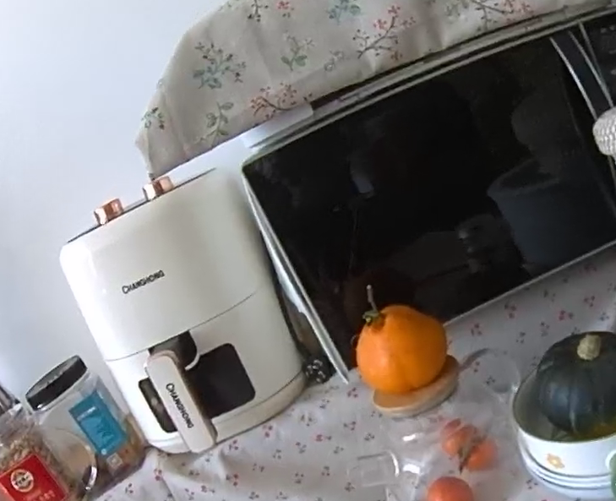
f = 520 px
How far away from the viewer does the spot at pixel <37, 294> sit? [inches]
38.0
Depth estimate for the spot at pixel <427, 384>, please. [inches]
20.7
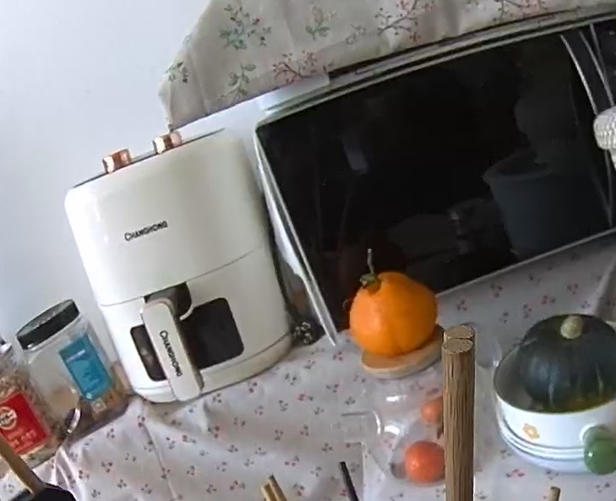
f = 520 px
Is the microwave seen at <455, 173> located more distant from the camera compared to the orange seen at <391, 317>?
yes
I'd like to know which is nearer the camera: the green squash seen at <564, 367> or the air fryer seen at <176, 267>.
green squash
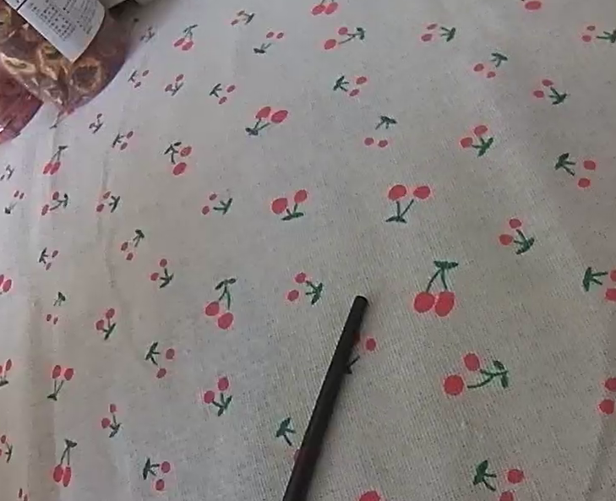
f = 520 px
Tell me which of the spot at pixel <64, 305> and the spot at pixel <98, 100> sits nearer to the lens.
spot at pixel <64, 305>
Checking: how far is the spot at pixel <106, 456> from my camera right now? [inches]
8.2
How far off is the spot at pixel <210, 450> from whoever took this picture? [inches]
7.4
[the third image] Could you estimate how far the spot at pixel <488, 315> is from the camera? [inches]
6.6
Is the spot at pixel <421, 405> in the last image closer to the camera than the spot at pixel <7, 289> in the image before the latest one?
yes
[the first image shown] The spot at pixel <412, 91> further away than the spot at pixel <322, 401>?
no
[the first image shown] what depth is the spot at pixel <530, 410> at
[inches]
19.7
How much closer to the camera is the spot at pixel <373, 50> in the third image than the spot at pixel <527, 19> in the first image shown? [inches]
13.7
